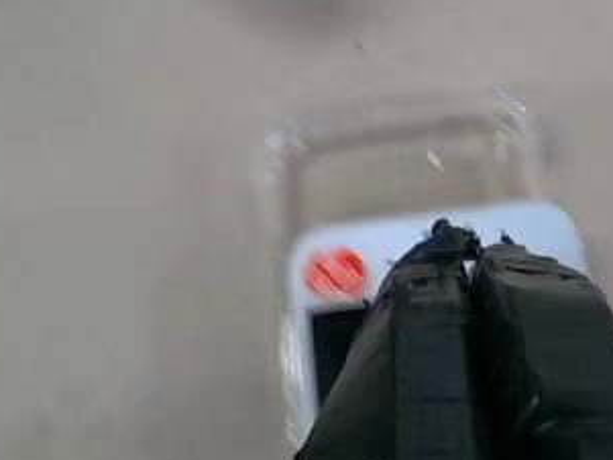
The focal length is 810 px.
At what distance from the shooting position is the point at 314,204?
6.57 inches

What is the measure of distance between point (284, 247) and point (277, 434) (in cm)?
3.7

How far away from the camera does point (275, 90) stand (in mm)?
177

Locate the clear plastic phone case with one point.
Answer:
[396,153]

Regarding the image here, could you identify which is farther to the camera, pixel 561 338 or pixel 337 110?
pixel 337 110

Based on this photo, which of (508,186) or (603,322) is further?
(508,186)

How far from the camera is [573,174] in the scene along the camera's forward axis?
0.517ft

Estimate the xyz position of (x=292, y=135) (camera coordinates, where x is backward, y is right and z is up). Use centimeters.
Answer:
(-17.3, -0.3, 2.0)

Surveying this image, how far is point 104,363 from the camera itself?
0.540ft

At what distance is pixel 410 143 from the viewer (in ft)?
0.55

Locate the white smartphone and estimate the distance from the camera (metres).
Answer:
(357,283), 0.153 metres

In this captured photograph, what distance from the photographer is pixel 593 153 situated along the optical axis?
15.8 centimetres

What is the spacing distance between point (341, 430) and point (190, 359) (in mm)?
100

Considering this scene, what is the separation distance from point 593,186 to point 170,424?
0.10 metres

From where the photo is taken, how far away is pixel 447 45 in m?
0.17

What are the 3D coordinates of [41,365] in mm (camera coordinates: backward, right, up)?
(-166, -52, -27)

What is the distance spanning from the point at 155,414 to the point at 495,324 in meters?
0.10

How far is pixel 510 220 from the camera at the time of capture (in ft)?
0.51
